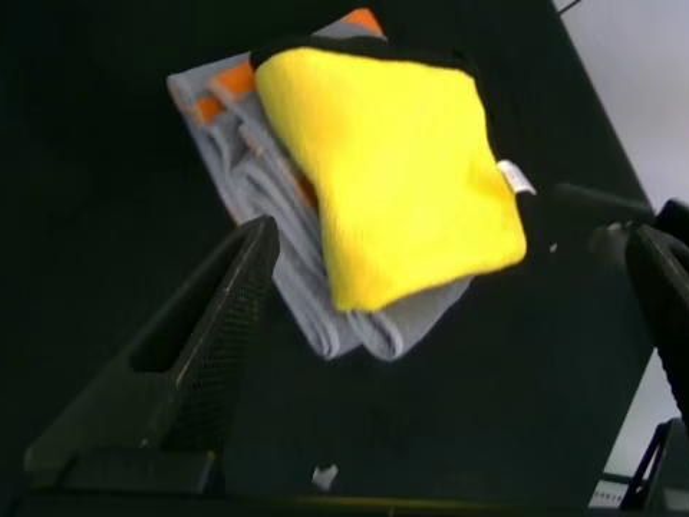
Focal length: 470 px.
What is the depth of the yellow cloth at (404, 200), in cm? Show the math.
Real size ≈ 12.6 cm
Opposite edges: (355, 56), (434, 284)
Size in the image = sqrt((434 - 355)^2 + (284 - 56)^2) = 241 px
Distance from the camera = focal length * real size / size in the image = 470 * 12.6 / 241 = 24.6 cm
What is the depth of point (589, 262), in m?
0.502
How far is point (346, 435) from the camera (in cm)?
28.8
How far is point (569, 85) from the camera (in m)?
0.557
